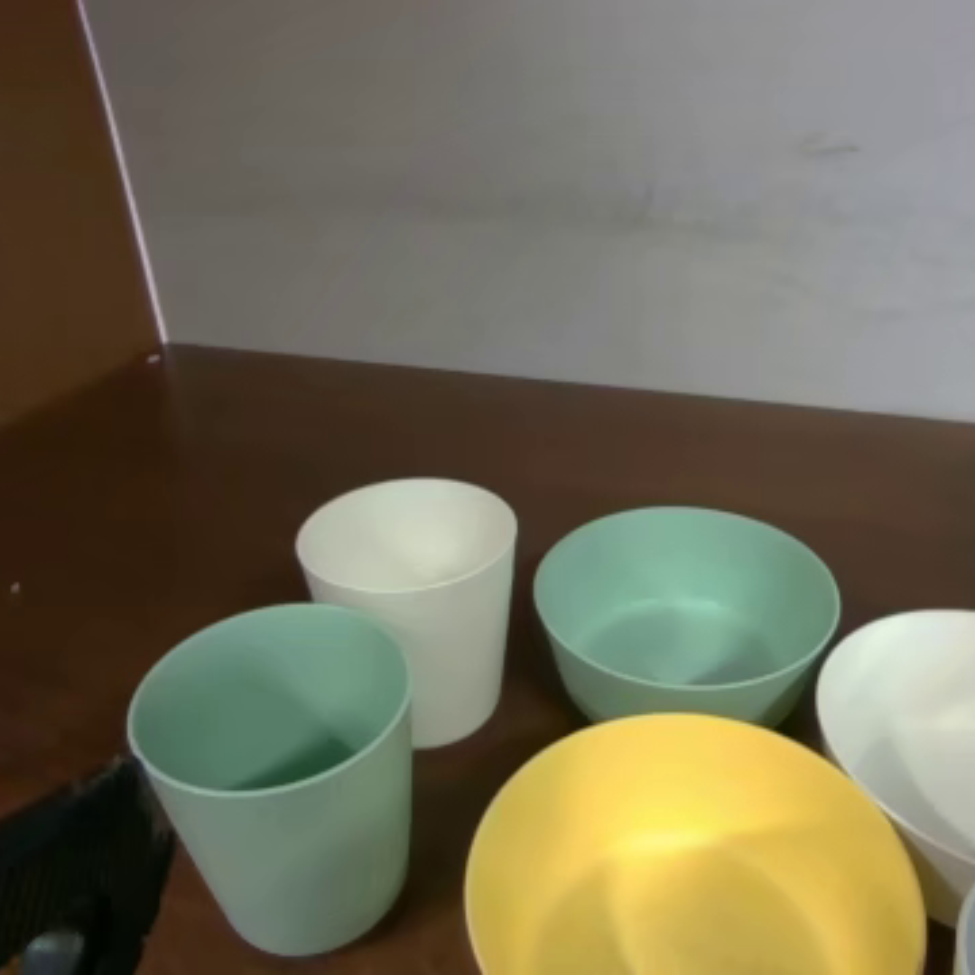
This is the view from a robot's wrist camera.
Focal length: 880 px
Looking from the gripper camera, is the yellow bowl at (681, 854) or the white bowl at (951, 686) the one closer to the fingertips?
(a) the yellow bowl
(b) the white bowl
(a)
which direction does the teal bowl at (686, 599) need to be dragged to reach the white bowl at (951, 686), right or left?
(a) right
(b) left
(a)
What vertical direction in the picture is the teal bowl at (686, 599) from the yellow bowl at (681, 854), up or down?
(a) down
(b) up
(b)
